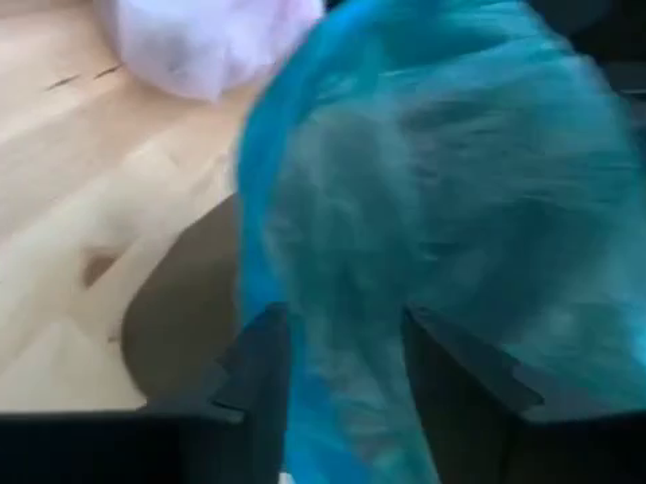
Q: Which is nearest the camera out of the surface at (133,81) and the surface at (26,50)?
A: The surface at (26,50)
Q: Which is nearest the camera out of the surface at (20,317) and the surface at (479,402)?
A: The surface at (479,402)
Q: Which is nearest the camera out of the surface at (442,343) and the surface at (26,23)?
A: The surface at (442,343)
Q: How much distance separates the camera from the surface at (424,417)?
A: 0.086m
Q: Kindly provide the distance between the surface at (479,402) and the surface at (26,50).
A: 0.317m
